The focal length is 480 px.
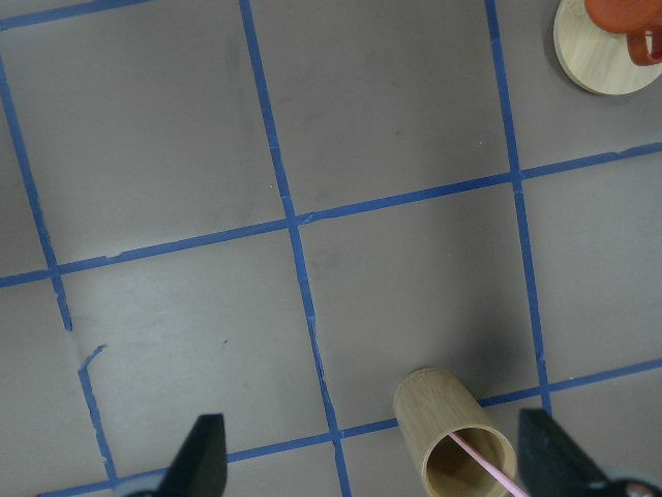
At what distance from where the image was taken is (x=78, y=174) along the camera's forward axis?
47.5cm

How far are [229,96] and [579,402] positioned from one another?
1.656 ft

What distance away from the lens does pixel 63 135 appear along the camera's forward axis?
469mm

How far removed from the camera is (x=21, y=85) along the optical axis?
1.513 feet

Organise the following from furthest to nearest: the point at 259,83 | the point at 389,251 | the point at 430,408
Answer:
the point at 389,251 > the point at 259,83 > the point at 430,408

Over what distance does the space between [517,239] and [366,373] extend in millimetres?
217

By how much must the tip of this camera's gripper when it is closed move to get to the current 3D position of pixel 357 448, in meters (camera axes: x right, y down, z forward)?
(0.012, 0.166, 0.371)

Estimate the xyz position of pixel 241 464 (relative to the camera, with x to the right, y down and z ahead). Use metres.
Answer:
(-0.105, 0.241, 0.526)

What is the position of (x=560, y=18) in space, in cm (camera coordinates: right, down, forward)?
(22.1, -22.5, 47.2)

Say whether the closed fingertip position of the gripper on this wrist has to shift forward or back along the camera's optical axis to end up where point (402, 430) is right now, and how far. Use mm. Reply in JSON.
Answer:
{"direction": "forward", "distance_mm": 322}

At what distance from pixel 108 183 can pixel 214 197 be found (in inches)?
4.16

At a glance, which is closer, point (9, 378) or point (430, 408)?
point (430, 408)

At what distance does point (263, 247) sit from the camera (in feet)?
1.63

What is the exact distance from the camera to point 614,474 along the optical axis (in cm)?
55.2

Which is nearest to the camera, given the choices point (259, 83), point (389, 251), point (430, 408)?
point (430, 408)

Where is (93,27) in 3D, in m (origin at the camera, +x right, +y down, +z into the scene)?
(-0.234, -0.209, 0.458)

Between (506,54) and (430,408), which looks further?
(506,54)

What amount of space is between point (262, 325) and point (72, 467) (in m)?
0.26

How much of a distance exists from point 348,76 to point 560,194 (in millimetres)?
255

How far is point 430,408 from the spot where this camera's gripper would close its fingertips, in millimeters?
309

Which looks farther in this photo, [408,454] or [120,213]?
[408,454]

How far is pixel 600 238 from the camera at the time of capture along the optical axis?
516mm

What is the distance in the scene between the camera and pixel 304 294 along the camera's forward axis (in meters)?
0.51

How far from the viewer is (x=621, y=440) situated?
1.798ft

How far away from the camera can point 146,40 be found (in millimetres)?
462

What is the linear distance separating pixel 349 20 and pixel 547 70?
209 mm

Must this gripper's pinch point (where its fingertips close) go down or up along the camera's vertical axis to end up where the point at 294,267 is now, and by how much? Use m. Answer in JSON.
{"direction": "up", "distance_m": 0.037}
